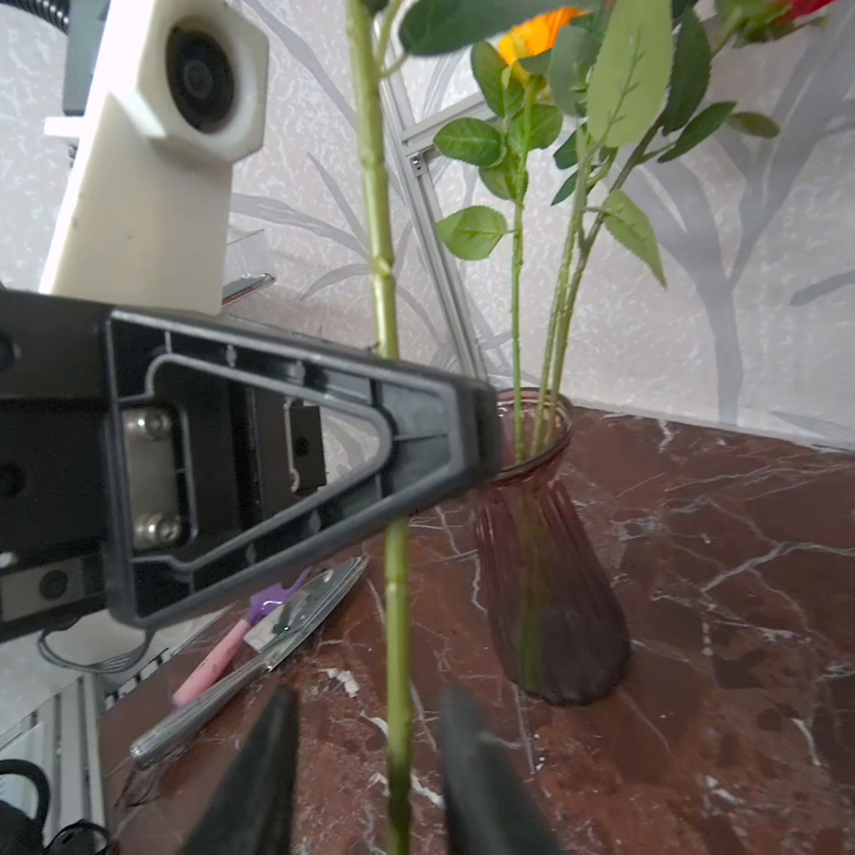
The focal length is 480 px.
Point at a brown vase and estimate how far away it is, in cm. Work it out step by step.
Position in the image: (558, 628)
Endpoints: (480, 563), (587, 536)
Apparent span = √((587 − 480)² + (563 − 536)²) = 110 px
True span ≈ 7.6 cm
Depth = focal length × true span ÷ apparent span = 480 × 7.6 ÷ 110 = 33.2 cm
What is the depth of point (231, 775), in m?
0.069
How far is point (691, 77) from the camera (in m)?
0.228
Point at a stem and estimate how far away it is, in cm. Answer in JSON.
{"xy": [368, 87], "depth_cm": 8.7}
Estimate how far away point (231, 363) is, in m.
0.093
